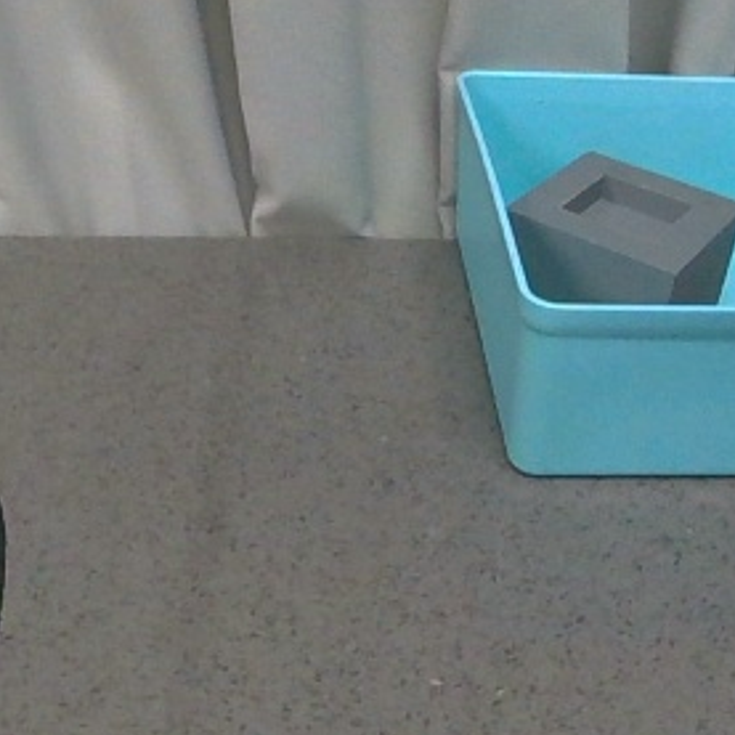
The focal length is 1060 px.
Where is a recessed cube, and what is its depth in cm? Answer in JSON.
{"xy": [608, 232], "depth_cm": 50.1}
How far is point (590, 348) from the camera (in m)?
0.430
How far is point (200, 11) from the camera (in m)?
0.591
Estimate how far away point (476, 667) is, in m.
0.397
